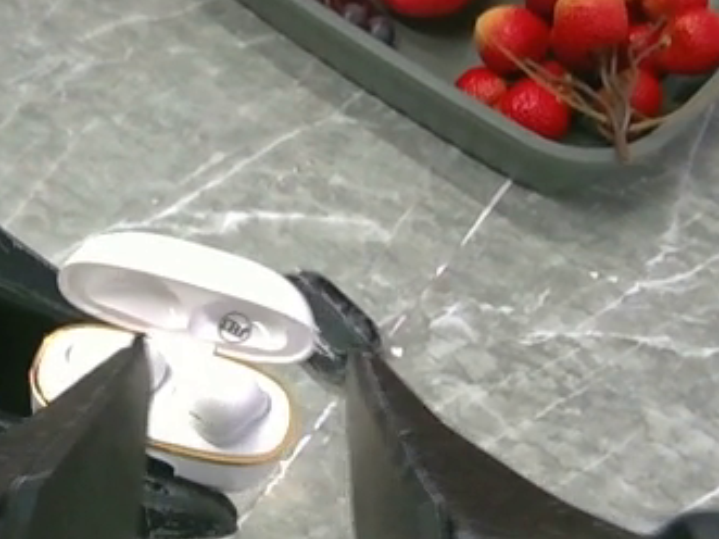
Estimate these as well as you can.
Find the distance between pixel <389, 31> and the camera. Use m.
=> 0.536 m.
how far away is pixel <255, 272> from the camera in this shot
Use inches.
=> 6.8 in.
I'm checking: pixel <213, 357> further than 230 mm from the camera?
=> No.
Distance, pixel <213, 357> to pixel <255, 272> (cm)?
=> 2.0 cm.
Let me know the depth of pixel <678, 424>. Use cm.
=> 45.6 cm.
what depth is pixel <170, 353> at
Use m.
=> 0.173 m.
